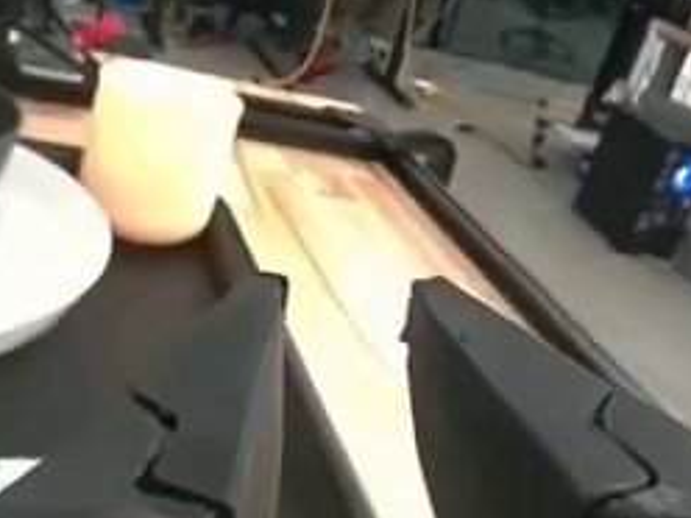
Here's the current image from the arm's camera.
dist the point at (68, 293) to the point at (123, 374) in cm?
approximately 5.0 centimetres
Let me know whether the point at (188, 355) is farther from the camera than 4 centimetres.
yes
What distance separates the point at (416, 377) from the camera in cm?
approximately 10.2 centimetres
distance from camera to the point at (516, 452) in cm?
approximately 7.3 centimetres
